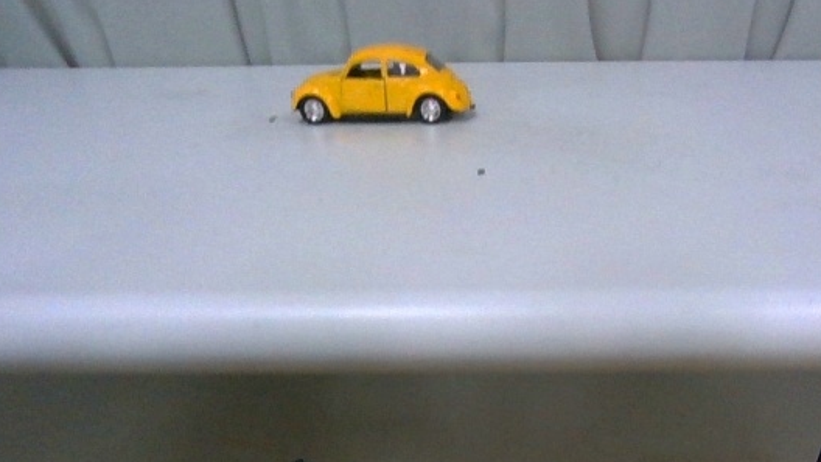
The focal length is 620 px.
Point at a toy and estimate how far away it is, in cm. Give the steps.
Position in the image: (387, 80)
Edges: (300, 84), (465, 84)
Span in the image = 465 - 300 = 165 px
Physical span ≈ 11.4 cm
Distance from the camera = focal length × physical span / span in the image = 620 × 11.4 / 165 = 42.8 cm
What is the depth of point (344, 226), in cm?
29.5
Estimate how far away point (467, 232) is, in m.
0.289
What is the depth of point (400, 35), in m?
0.569
